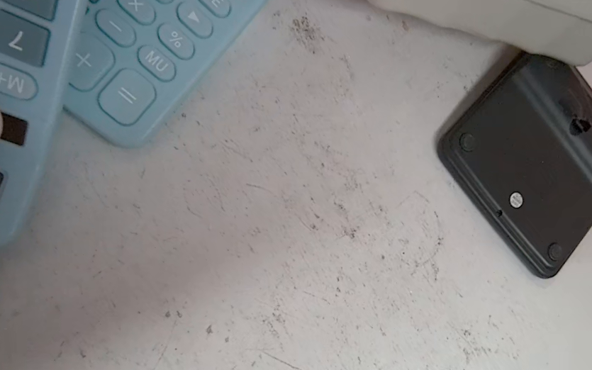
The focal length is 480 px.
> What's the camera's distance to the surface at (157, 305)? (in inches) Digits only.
9.5
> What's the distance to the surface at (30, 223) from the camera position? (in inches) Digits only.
9.4
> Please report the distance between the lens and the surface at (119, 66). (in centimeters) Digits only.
25.3
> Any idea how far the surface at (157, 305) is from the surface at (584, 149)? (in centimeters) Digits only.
28.8
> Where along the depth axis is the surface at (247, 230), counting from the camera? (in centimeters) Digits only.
26.1
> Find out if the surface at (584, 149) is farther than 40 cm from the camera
Nope
